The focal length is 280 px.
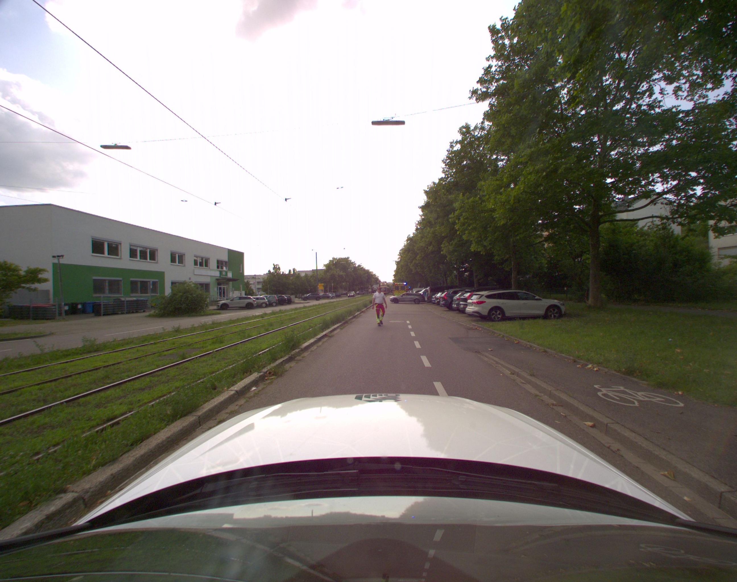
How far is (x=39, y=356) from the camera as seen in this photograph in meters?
6.94

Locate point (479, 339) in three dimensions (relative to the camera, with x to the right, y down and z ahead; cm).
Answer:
(327, 153, 854)

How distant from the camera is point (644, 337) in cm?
666

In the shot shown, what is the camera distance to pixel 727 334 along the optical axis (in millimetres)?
6691

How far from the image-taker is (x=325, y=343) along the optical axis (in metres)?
7.93

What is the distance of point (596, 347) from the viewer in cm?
598

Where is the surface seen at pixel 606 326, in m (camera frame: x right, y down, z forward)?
(6.95, 1.11, 8.25)

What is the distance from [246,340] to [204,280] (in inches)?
1510

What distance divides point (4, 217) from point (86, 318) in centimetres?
1160

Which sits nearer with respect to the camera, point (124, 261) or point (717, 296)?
point (717, 296)

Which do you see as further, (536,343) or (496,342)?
(496,342)

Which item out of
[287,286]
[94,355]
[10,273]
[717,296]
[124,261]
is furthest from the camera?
[287,286]

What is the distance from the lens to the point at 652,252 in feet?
64.5

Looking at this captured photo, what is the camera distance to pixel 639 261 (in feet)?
62.5

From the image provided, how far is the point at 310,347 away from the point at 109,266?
3194cm

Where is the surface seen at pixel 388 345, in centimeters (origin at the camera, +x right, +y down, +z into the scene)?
(42, 156, 773)

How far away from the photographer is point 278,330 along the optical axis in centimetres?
1134

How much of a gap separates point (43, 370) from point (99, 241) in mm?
29198

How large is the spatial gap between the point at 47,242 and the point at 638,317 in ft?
132

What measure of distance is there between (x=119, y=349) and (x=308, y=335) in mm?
5362

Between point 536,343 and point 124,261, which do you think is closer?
point 536,343

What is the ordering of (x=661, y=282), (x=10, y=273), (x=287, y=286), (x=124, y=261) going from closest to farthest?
(x=10, y=273) < (x=661, y=282) < (x=124, y=261) < (x=287, y=286)

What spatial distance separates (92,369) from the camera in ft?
19.4
